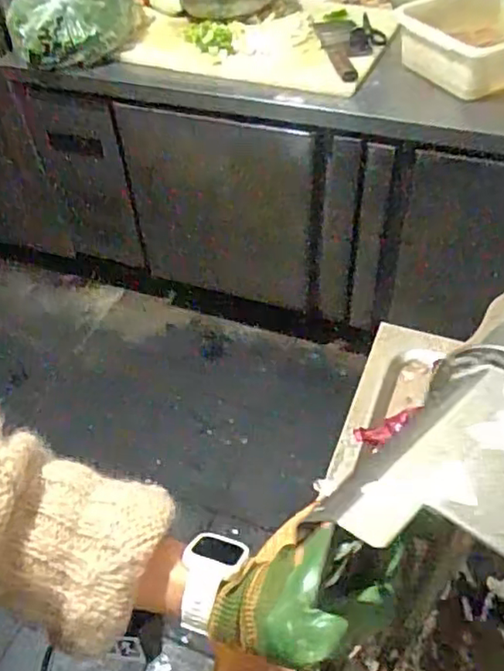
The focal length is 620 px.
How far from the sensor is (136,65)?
1309mm

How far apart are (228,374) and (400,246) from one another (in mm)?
616

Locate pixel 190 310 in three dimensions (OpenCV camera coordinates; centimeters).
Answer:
(-17.9, -7.3, 178.9)

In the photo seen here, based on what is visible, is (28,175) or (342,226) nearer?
(342,226)

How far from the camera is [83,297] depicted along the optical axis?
182.2 centimetres

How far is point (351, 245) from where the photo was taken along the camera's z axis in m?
1.49

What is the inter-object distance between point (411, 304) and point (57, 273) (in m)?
1.01

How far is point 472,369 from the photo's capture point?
31.6 centimetres

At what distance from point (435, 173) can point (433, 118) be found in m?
0.15

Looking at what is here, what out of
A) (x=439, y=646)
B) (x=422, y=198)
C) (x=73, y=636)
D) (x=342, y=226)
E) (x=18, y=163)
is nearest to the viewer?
(x=73, y=636)

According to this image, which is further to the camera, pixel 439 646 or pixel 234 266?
pixel 234 266

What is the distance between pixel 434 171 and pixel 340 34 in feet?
1.34

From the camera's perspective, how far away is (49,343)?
181.3 centimetres

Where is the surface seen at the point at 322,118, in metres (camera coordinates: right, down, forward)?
(0.136, -0.419, 1.208)

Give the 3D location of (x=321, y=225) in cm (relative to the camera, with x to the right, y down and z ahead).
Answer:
(16.5, -26.1, 147.4)

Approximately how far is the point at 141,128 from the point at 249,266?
45.7cm

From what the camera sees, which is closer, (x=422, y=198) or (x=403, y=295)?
(x=422, y=198)

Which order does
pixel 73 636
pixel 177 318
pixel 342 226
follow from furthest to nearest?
1. pixel 177 318
2. pixel 342 226
3. pixel 73 636

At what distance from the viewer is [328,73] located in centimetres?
126.2

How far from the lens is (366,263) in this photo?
59.55 inches

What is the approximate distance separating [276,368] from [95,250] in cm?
61.1

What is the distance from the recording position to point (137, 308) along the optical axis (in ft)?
5.95

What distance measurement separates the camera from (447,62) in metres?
1.19
